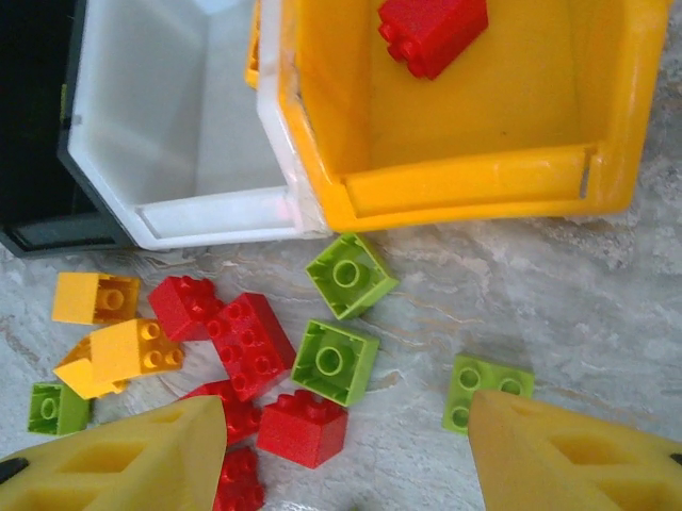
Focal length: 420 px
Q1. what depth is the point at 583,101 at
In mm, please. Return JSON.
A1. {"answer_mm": 173}

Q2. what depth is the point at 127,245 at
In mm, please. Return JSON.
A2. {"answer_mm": 244}

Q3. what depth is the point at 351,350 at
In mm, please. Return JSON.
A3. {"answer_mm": 195}

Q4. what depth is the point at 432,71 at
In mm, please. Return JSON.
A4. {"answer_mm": 203}

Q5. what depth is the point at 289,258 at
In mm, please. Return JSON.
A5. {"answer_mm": 237}

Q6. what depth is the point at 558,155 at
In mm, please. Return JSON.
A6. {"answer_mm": 147}

